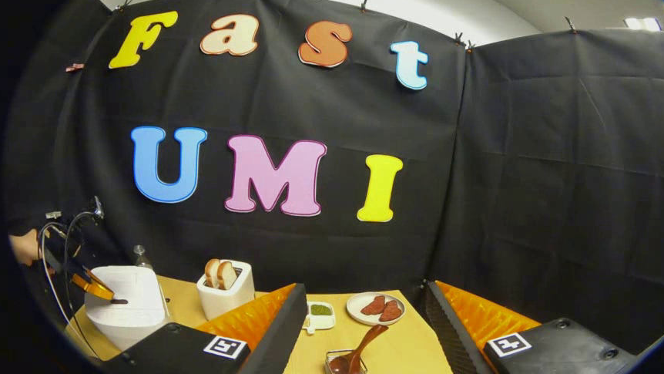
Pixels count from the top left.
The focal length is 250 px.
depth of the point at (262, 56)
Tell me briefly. The point at (262, 56) has a depth from the camera of 79.1 cm.
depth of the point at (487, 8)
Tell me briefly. The point at (487, 8) has a depth from the camera of 118.3 cm.
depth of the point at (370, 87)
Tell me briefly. The point at (370, 87) has a depth from the camera of 89.7 cm.
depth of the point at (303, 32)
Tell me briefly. The point at (303, 32) has a depth from the camera of 80.8 cm.
